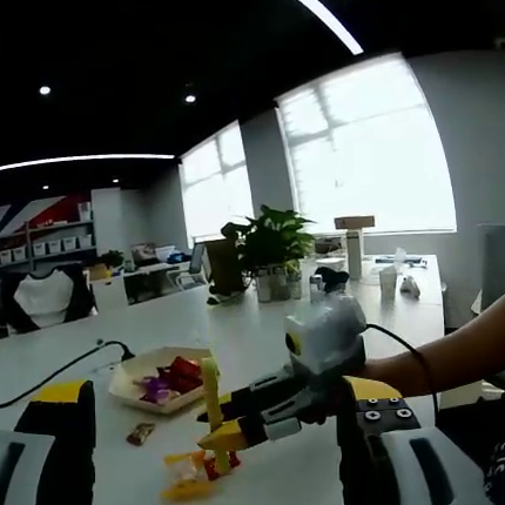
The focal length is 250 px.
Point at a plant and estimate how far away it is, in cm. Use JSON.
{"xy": [274, 237], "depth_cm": 89.4}
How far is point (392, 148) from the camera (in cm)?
157.9
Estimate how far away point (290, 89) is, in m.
2.110
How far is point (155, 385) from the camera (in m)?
0.386
